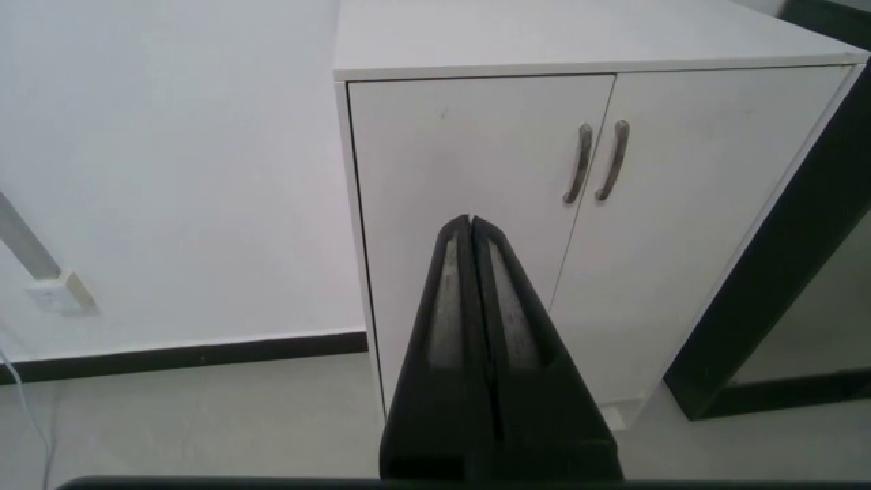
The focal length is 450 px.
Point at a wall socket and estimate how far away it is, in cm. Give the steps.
Location: (61, 297)
Endpoints: (39, 304), (87, 288)
Size in pixels = sqrt((87 - 39)^2 + (304 - 288)^2) = 51 px
Real size ≈ 7.8 cm
Distance from the camera = focal length * real size / size in pixels = 450 * 7.8 / 51 = 68.8 cm
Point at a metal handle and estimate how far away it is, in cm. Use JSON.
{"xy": [621, 128], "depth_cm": 37.0}
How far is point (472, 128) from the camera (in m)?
0.353
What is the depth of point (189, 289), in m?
0.752
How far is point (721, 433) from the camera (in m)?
0.822
